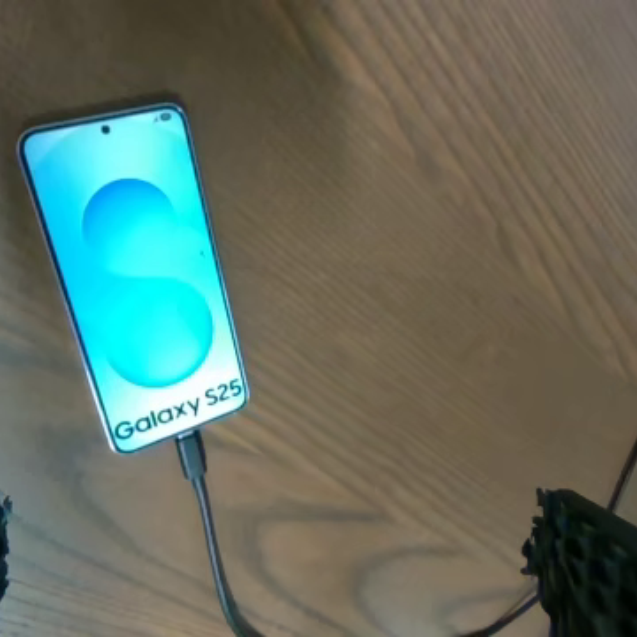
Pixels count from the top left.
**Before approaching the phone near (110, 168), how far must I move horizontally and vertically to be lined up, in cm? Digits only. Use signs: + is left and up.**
[6.4, 2.4]

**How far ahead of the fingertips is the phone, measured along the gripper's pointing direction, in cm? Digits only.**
16.7

